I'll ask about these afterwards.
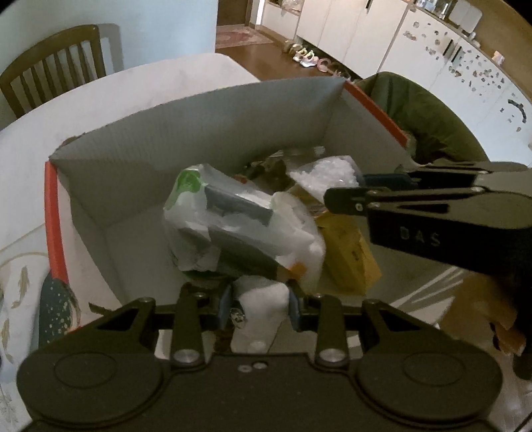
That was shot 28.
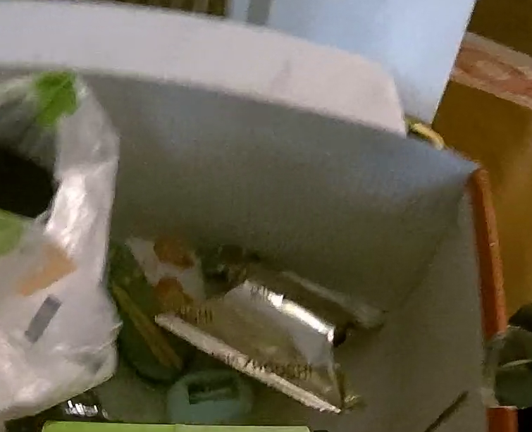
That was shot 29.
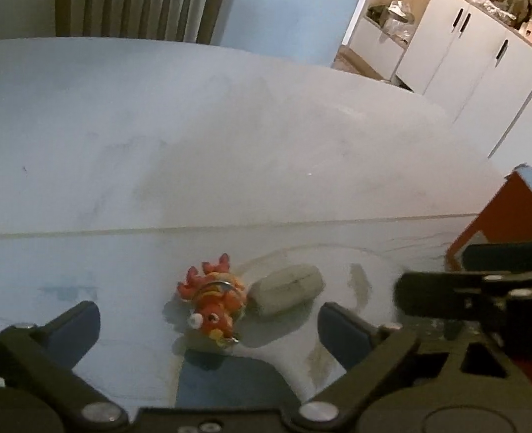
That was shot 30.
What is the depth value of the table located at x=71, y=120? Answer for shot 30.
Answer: Maybe 282 mm.
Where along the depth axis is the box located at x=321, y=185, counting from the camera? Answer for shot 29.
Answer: Approximately 262 mm.
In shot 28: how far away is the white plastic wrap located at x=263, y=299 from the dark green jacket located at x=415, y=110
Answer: Around 600 mm.
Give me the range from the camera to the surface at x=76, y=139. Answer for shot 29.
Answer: Roughly 155 mm from the viewpoint.
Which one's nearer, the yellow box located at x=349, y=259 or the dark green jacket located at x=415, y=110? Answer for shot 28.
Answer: I'd say the yellow box.
